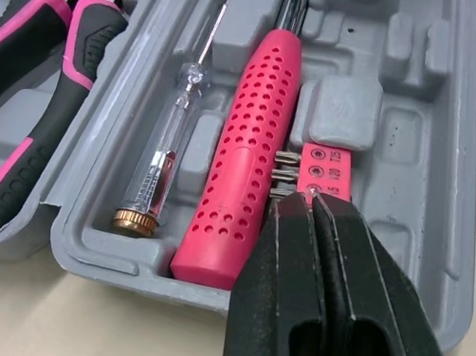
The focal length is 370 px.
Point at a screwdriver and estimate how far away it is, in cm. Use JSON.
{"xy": [221, 236], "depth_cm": 10.4}
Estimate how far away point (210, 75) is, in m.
0.143
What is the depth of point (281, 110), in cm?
12.6
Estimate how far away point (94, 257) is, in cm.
10.1
